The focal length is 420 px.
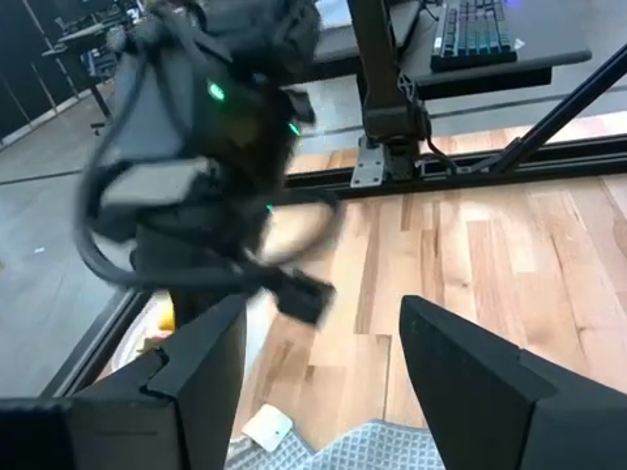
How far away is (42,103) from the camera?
15.565ft

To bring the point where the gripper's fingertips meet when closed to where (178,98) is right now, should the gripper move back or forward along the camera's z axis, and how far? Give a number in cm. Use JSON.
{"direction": "forward", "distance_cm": 9.9}

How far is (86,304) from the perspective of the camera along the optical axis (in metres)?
2.027

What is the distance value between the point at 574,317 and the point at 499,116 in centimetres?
222.9

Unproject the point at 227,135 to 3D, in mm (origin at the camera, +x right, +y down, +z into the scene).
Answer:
(-48, -56, 233)

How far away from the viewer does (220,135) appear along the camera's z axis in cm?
22.8

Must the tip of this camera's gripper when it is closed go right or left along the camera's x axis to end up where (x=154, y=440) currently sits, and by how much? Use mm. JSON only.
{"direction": "left", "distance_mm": 22}

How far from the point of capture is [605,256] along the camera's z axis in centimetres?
48.5

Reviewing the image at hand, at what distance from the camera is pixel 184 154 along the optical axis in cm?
21.5

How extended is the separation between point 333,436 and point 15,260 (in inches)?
113.80

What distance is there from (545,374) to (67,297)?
2456 millimetres

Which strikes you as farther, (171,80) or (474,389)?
(171,80)

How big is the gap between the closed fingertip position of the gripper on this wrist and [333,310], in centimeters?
41.1

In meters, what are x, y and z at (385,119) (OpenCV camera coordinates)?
(0.100, -0.161, 0.597)

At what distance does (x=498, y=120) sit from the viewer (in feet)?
7.781

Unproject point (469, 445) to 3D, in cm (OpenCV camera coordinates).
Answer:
(2.7, 3.7, 7.5)

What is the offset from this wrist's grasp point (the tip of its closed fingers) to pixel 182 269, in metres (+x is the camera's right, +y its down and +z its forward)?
(-0.080, 0.000, 0.134)

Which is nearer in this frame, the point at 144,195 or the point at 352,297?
the point at 144,195

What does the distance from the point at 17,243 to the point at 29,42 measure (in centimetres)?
306.3

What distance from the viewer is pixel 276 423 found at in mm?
403

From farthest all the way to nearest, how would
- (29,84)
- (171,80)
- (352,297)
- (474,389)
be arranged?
(29,84) → (352,297) → (171,80) → (474,389)

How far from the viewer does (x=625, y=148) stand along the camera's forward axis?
0.614 m

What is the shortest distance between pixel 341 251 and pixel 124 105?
0.413 metres

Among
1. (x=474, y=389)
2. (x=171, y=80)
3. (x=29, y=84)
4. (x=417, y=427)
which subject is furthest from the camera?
(x=29, y=84)

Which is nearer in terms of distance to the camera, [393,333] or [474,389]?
[474,389]

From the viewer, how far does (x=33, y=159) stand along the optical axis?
13.488 feet

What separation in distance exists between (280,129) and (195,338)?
0.219 m
